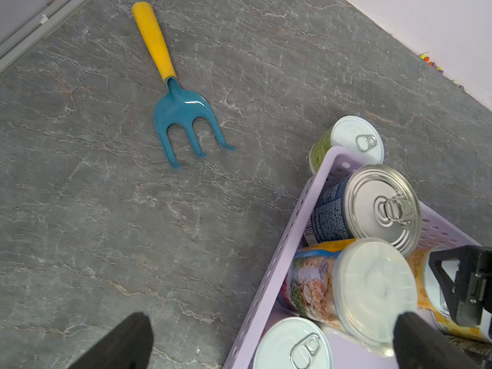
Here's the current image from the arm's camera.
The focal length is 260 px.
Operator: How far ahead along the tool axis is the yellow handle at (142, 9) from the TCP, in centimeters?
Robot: 31.5 cm.
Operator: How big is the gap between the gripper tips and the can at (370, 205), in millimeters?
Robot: 167 mm.
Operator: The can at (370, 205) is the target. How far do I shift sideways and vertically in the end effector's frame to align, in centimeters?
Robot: Right by 9.2 cm and down by 3.5 cm.
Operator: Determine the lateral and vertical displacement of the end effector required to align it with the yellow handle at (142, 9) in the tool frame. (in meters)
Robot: Left by 0.158 m and up by 0.123 m.
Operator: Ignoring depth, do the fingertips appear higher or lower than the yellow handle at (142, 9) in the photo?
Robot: Lower.
